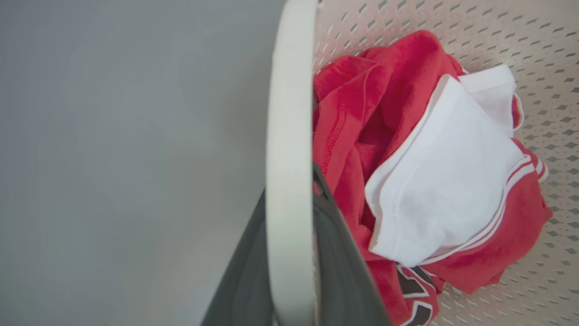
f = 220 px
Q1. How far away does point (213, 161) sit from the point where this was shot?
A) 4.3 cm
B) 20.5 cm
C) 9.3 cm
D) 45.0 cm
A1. B

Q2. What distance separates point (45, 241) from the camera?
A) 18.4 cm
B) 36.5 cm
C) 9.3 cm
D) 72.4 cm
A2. A

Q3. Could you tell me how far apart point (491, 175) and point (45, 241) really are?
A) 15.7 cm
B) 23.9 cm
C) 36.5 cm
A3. C

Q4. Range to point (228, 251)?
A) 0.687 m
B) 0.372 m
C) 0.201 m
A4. C

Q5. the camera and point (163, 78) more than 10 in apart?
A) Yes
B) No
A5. B

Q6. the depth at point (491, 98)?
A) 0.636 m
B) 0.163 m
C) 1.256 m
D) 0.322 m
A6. B

